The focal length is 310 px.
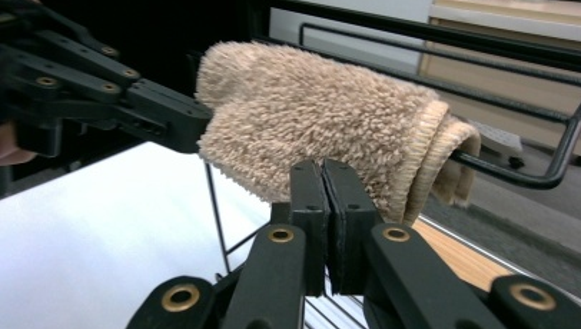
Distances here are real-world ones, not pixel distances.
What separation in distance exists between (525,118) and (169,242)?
1.238 meters

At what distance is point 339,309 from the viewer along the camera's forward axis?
330mm

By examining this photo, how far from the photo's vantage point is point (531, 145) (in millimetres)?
1601

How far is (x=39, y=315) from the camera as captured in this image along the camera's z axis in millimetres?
322

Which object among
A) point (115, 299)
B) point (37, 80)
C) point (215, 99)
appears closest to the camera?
point (37, 80)

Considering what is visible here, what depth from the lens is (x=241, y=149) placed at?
0.150m

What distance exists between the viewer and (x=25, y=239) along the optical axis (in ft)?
1.309

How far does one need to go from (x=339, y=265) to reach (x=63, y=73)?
5.57 inches

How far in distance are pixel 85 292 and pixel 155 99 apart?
0.310 m

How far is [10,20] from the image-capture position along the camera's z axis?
0.140 m

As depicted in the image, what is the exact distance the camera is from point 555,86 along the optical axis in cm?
99.7

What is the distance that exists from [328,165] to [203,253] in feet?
1.044

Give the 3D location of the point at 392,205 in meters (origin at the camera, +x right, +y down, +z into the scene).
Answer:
(0.037, 0.015, 0.112)

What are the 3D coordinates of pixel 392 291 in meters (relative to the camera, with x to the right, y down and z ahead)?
(0.020, 0.025, 0.060)

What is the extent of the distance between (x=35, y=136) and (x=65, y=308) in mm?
271

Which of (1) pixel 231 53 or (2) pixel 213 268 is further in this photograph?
(2) pixel 213 268

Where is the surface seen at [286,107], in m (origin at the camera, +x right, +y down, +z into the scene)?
(-0.002, -0.026, 0.145)

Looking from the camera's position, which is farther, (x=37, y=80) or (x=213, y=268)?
(x=213, y=268)

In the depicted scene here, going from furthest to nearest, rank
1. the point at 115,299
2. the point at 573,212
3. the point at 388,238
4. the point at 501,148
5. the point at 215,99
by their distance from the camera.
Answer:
the point at 501,148
the point at 573,212
the point at 115,299
the point at 215,99
the point at 388,238

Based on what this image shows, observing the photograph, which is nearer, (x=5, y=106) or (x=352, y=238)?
(x=352, y=238)

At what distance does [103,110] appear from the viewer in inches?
5.56

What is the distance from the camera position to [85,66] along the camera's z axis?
0.151m

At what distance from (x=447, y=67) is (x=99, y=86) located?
1325 mm
